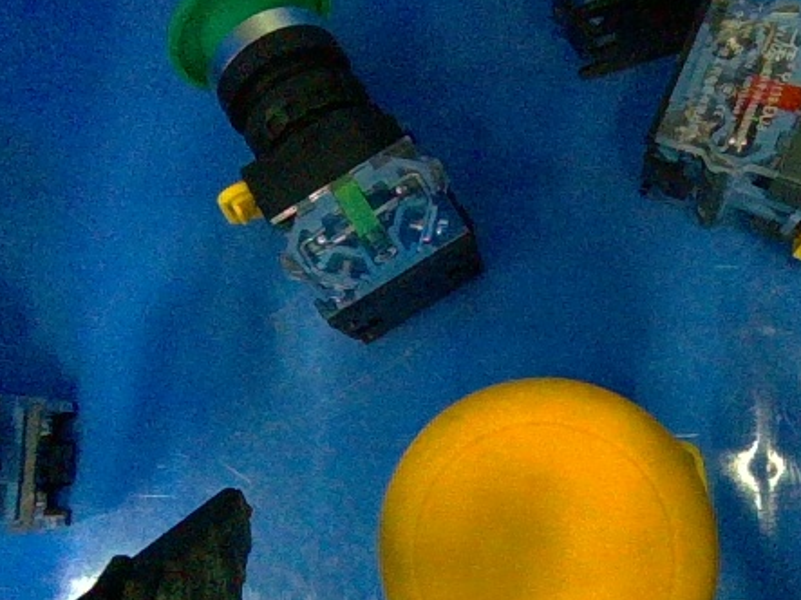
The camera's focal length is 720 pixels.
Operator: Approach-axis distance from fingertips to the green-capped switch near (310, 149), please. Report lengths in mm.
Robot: 66 millimeters.
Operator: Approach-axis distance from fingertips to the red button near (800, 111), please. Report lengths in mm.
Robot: 61 millimeters.
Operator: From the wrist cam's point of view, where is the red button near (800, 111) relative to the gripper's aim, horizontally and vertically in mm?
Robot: Right 52 millimeters; up 42 millimeters.
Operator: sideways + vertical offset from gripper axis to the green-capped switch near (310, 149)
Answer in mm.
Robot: Left 41 millimeters; up 33 millimeters.
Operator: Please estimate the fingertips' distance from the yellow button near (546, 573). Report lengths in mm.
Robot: 22 millimeters.
